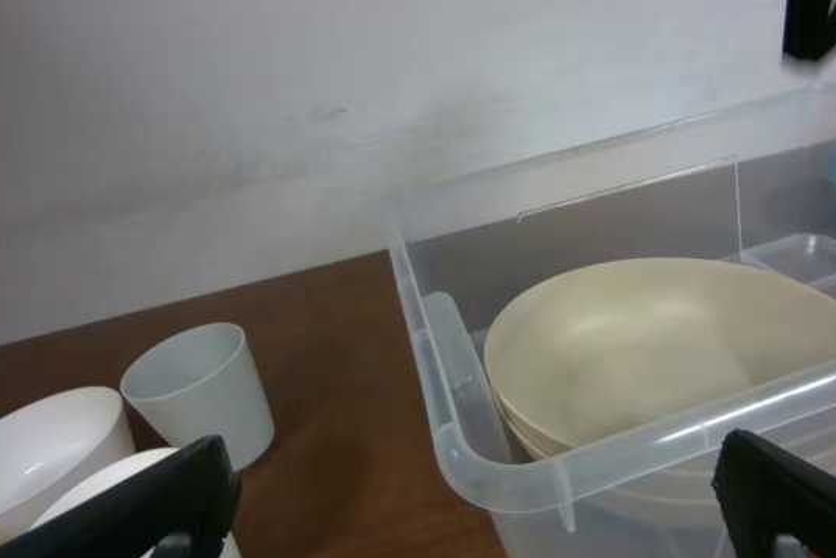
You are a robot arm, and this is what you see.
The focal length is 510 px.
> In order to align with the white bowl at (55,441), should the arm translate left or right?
left
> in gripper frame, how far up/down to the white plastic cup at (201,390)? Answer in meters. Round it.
down: 0.12
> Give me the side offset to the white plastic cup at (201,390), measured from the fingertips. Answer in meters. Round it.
left: 0.17
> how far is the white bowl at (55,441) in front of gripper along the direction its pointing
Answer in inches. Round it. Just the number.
8
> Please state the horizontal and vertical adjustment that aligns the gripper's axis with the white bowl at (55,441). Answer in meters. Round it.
left: 0.31 / down: 0.20
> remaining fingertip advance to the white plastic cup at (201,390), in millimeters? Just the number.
167
